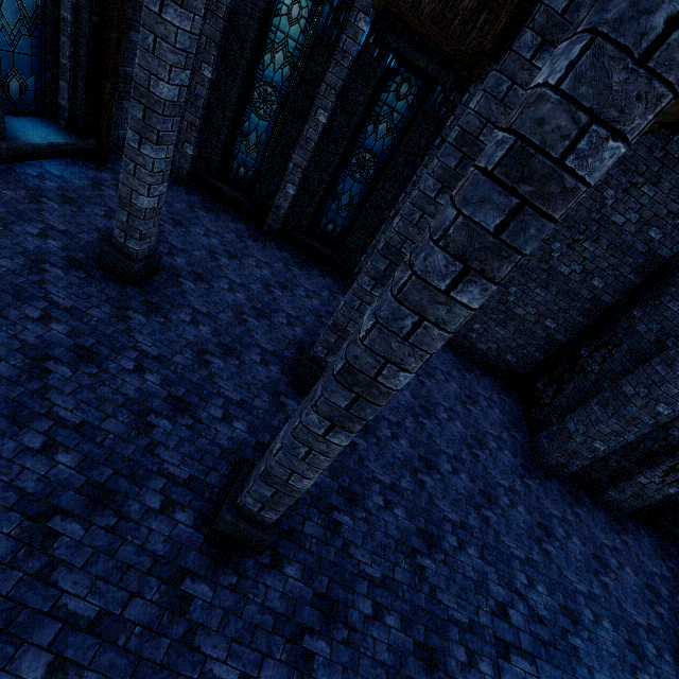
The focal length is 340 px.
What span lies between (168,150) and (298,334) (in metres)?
4.10

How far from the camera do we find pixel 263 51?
8.36m

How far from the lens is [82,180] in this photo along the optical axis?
305 inches

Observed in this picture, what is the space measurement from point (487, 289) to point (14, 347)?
18.9 feet

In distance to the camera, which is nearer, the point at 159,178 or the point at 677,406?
the point at 159,178

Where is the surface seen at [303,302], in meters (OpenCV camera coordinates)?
(-0.91, -0.94, 8.71)

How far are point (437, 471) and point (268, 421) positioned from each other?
3569 mm

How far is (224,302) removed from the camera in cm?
720

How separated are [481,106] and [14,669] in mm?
7003

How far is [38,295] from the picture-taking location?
5.20 meters

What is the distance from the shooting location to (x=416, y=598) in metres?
4.78

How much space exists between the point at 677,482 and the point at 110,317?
41.2 feet

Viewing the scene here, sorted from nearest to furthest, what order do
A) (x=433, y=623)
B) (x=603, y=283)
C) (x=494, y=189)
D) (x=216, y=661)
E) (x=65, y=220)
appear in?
(x=494, y=189)
(x=216, y=661)
(x=433, y=623)
(x=65, y=220)
(x=603, y=283)

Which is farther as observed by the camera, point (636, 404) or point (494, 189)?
point (636, 404)

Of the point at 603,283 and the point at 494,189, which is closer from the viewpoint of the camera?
the point at 494,189

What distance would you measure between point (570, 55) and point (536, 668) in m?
7.21

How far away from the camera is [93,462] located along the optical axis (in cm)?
404

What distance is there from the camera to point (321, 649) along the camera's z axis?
151 inches

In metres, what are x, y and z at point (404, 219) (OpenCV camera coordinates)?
(0.92, -1.69, 4.77)

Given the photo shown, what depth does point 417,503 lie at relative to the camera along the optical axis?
5.98 metres

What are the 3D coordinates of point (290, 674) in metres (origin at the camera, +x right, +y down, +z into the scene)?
(-0.52, 3.52, 3.57)

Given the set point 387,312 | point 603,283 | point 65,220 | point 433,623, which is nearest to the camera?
point 387,312

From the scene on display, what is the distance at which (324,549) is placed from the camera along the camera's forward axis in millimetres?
4641
